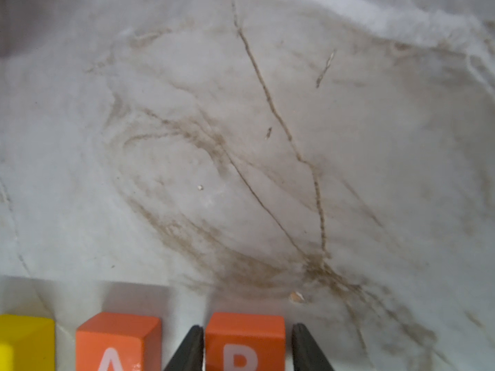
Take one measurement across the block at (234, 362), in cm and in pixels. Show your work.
Real size ≈ 2.9 cm
Edge pixels: (205, 362), (284, 364)
Apparent size = √((284 - 205)² + (364 - 362)²) = 79 px
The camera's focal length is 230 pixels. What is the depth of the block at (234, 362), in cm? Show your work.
Depth = focal length × real size / apparent size = 230 × 2.9 / 79 = 8.4 cm
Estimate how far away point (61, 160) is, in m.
0.106
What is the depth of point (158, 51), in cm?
9.9
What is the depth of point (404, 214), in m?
0.092
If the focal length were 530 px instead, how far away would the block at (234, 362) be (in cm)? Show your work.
Depth = focal length × real size / apparent size = 530 × 2.9 / 79 = 19.5 cm
